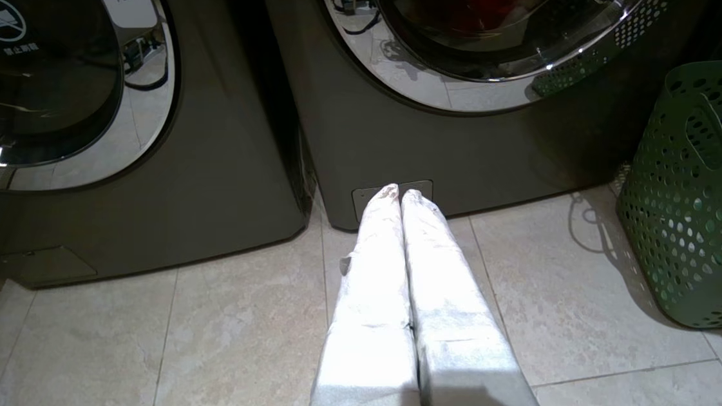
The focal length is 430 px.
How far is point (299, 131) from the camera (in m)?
0.899
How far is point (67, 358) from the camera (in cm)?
86.6
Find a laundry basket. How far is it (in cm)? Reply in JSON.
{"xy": [690, 207], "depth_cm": 62.5}
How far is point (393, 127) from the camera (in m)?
0.719
